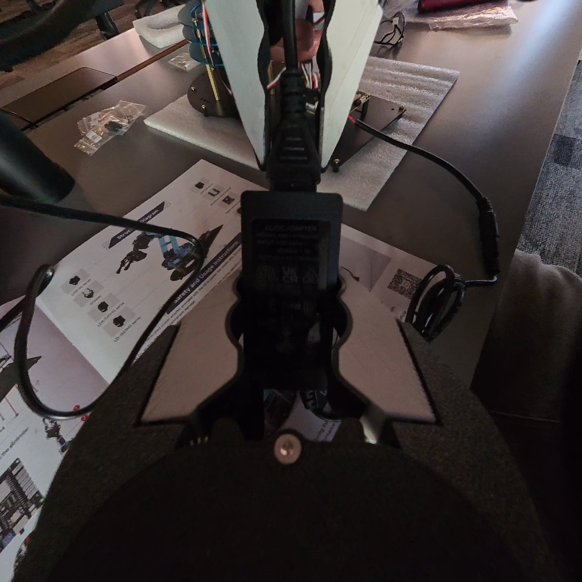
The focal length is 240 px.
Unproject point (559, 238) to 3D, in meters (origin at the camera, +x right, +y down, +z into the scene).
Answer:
(1.128, -0.220, 1.026)

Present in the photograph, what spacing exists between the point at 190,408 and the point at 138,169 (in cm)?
31.3

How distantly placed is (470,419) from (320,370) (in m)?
0.07

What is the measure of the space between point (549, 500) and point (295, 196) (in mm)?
315

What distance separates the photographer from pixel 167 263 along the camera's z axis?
8.35 inches

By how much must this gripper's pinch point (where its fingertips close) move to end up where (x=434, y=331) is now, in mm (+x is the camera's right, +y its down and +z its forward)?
(91, 40, 3)

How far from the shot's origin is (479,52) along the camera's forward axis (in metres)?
0.35

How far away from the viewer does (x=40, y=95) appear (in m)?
0.39

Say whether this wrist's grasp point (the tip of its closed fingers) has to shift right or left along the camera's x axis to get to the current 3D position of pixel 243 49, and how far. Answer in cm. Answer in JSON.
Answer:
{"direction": "left", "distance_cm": 2.0}

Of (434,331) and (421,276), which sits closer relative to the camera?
(434,331)

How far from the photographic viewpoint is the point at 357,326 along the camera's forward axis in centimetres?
9.0

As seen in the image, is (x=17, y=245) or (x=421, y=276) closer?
(x=421, y=276)

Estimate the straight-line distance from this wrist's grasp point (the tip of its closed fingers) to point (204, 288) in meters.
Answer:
0.08

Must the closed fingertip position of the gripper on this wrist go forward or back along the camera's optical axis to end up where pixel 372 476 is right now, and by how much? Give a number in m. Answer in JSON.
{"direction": "back", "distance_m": 0.105}

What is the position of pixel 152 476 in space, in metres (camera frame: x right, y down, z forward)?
(-0.027, 0.036, 0.047)

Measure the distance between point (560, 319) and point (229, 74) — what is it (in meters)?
0.39

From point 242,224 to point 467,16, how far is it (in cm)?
60.5

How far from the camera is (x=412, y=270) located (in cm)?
19.2

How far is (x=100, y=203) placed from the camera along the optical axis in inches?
10.11

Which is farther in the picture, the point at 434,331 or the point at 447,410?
the point at 434,331

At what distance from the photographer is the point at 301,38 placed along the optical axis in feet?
0.51

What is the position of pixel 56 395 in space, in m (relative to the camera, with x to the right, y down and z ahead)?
(-0.157, 0.070, 0.163)

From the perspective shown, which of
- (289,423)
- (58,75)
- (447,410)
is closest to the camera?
(447,410)

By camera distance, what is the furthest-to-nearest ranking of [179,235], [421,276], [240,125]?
[240,125] → [179,235] → [421,276]

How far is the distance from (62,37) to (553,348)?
1.398 ft

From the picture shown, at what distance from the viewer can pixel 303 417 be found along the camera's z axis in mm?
149

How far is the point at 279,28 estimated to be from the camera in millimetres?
133
